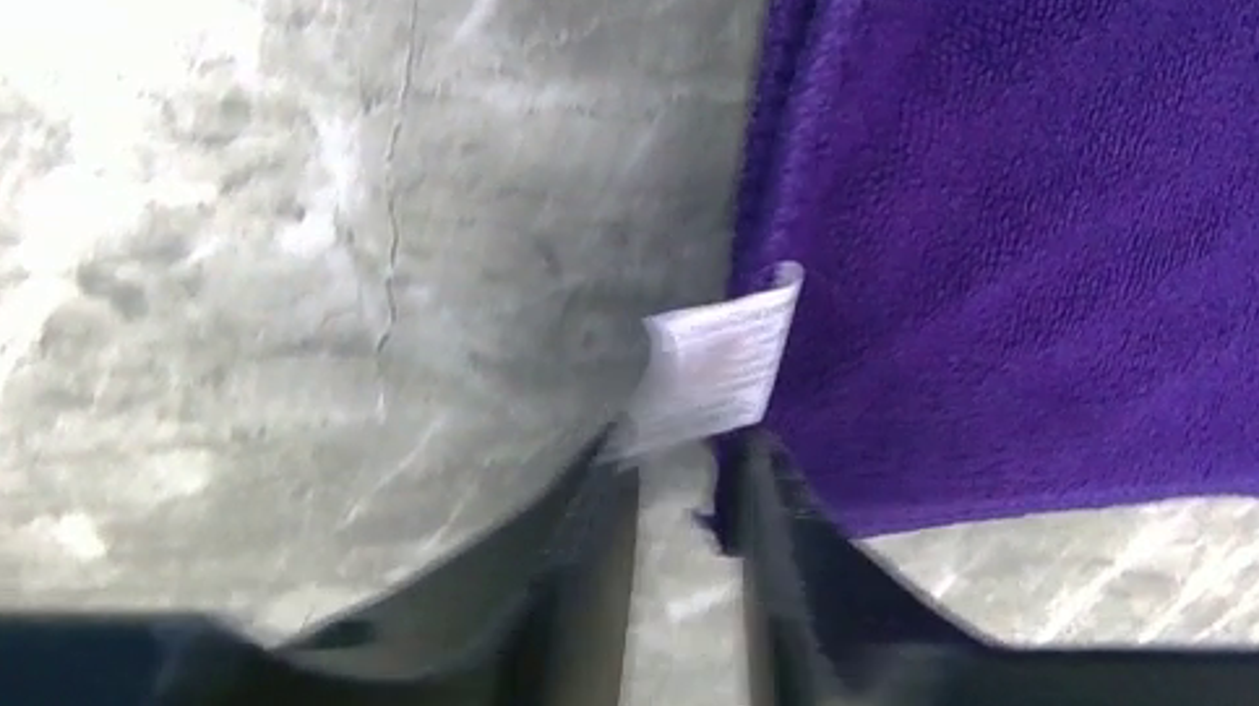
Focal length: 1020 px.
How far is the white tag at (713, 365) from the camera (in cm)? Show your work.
Physical span ≈ 1.8 cm
Opposite edges: (651, 346), (772, 384)
Span in pixels = √((772 - 651)² + (384 - 346)²) = 127 px
Depth = focal length × physical span / span in pixels = 1020 × 1.8 / 127 = 14.5 cm
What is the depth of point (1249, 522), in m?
0.22
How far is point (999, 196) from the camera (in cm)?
14.6
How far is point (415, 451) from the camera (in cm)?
15.2
